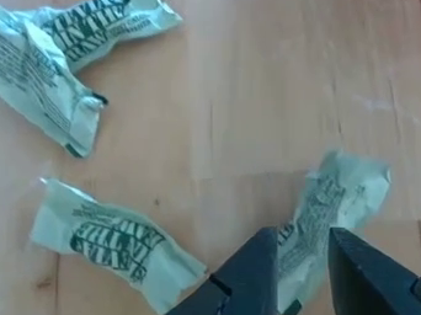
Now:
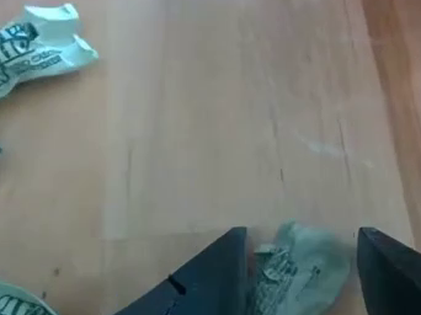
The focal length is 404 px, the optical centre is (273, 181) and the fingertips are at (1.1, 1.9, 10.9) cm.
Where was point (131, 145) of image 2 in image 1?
[211, 101]
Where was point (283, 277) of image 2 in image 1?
[333, 199]
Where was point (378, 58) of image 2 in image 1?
out of view
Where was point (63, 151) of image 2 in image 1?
[155, 103]
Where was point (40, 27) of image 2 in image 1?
out of view
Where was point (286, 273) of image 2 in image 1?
[335, 196]
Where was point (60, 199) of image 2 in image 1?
[156, 144]
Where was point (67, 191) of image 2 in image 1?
[160, 137]
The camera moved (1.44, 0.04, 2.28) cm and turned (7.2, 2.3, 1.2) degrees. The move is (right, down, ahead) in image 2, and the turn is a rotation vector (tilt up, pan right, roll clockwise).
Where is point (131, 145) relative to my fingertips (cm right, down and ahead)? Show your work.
In image 1: (211, 101)
Lens distortion: small
Without the rotation = (211, 101) rotated by (-7.2, -2.3, -1.2) degrees = (194, 154)
Parallax in x = 194 - 131 = 63 px
Pixels from centre = 194 - 273 = -79 px
Depth = (focal length × move right - pixels from centre × move ahead) / parallax = (404 × 1.44 - (-79) × 2.28) / 63 = (581.76 - (-180.12)) / 63 = 761.88 / 63 = 12.1 cm
Right of the camera = (x - centre x) × depth / focal length = (131 - 273) × 12.1 / 404 = -4.3 cm
Down from the camera = (y - centre y) × depth / focal length = (145 - 181) × 12.1 / 404 = -1.1 cm
Offset = (right, down, depth) - fingertips = (-4.3, -1.1, 12.1) - (1.1, 1.9, 10.9) = (-5.4, -3.0, 1.2) cm
Between the fingers? no
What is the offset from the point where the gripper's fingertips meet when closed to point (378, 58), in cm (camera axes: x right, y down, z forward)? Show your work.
In image 1: out of view, so can't triangulate
Estimated depth ≈ 13.1 cm
Right of the camera = (x - centre x) × depth / focal length = (378 - 273) × 13.1 / 404 = 3.4 cm
Down from the camera = (y - centre y) × depth / focal length = (58 - 181) × 13.1 / 404 = -4.0 cm
Offset = (right, down, depth) - fingertips = (3.4, -4.0, 13.1) - (1.1, 1.9, 10.9) = (2.3, -5.9, 2.2) cm
Between the fingers? no
